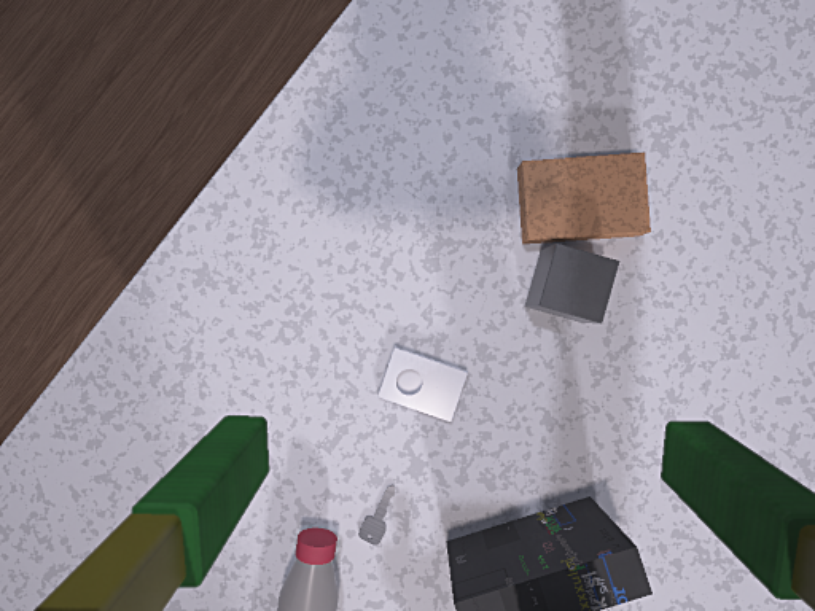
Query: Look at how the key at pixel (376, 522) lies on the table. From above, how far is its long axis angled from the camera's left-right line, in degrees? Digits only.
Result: 65
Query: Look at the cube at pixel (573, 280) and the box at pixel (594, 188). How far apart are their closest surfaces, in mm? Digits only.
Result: 7
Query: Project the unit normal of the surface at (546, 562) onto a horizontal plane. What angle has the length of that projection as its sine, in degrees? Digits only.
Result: 90
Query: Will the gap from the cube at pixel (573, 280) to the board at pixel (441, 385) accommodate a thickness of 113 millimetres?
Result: no
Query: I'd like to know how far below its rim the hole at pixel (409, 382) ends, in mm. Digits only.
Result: 9
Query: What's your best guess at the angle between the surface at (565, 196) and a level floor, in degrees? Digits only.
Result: 0
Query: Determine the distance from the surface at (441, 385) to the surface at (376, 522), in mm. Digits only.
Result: 122
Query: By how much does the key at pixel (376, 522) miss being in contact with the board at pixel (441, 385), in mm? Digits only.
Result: 65
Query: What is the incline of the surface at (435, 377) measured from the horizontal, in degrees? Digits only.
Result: 0
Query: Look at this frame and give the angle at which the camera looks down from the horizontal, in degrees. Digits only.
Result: 89
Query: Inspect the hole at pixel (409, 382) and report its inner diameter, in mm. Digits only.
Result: 21
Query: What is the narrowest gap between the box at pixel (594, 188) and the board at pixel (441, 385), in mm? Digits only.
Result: 111
